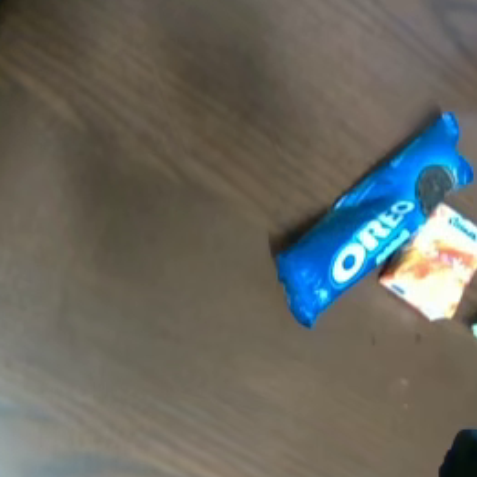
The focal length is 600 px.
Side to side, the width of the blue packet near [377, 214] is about 0.054 m.
